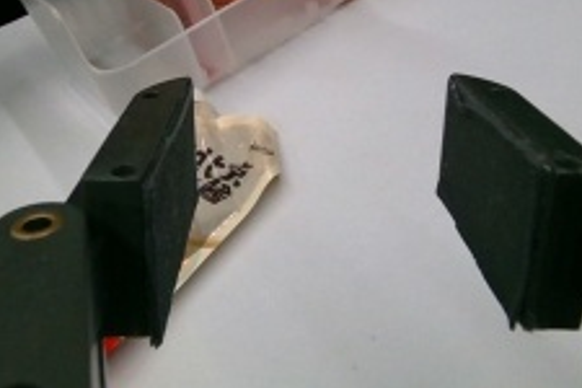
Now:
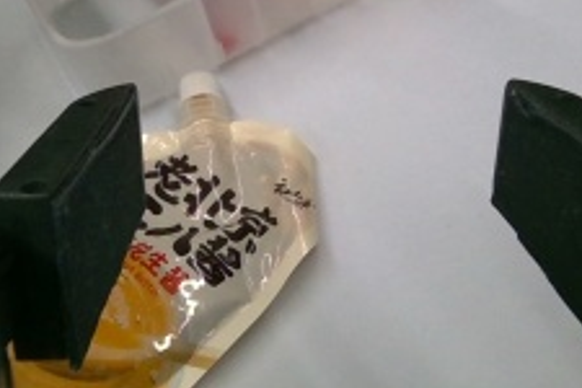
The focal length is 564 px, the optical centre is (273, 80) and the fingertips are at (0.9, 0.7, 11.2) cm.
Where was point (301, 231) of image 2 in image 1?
[268, 168]
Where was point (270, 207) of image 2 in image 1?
[247, 160]
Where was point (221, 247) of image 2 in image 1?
[217, 183]
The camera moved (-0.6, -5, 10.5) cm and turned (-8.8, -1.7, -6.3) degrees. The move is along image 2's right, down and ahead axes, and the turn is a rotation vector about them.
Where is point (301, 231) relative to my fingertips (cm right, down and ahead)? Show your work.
Match in image 1: (268, 168)
Lens distortion: small
Without the rotation = (268, 168) rotated by (8.8, 1.7, 6.3) degrees = (280, 81)
Shift in y = 81 - 231 = -150 px
Pixels from centre = 81 - 80 = 1 px
Depth = (focal length * move down - pixels from centre * move ahead) / shift = (564 * (-5) - 1 * 10.5) / (-150) = (-2820 - 10.5) / (-150) = -2830.5 / (-150) = 18.9 cm
Right of the camera = (x - centre x) * depth / focal length = (301 - 273) * 18.9 / 564 = 0.9 cm
Down from the camera = (y - centre y) * depth / focal length = (231 - 80) * 18.9 / 564 = 5.1 cm
Offset = (right, down, depth) - fingertips = (0.9, 5.1, 18.9) - (0.9, 0.7, 11.2) = (0.0, 4.4, 7.7) cm
Between the fingers? no
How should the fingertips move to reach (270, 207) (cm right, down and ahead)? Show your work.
Match in image 1: (247, 160)
Lens distortion: small
Without the rotation = (247, 160) rotated by (8.8, 1.7, 6.3) degrees = (260, 71)
Shift in y = 71 - 207 = -136 px
Pixels from centre = 71 - 80 = -9 px
Depth = (focal length * move down - pixels from centre * move ahead) / shift = (564 * (-5) - (-9) * 10.5) / (-136) = (-2820 - (-94.5)) / (-136) = -2725.5 / (-136) = 20.0 cm
Right of the camera = (x - centre x) * depth / focal length = (270 - 273) * 20.0 / 564 = -0.1 cm
Down from the camera = (y - centre y) * depth / focal length = (207 - 80) * 20.0 / 564 = 4.5 cm
Offset = (right, down, depth) - fingertips = (-0.1, 4.5, 20.0) - (0.9, 0.7, 11.2) = (-1.0, 3.8, 8.8) cm
Between the fingers? no
